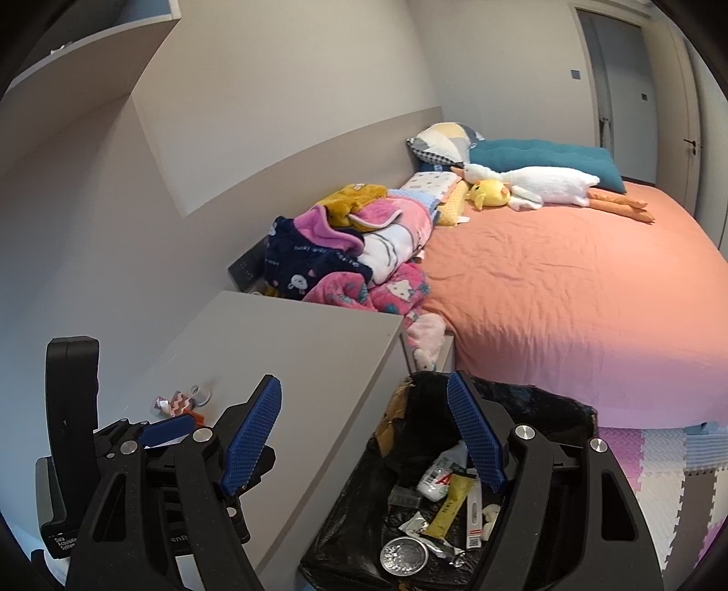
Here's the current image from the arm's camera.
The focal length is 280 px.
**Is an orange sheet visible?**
Yes.

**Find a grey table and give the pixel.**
[290, 355]

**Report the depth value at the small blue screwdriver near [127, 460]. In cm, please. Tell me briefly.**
I'd need a view that shows the small blue screwdriver, and this one doesn't.

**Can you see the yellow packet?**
Yes.

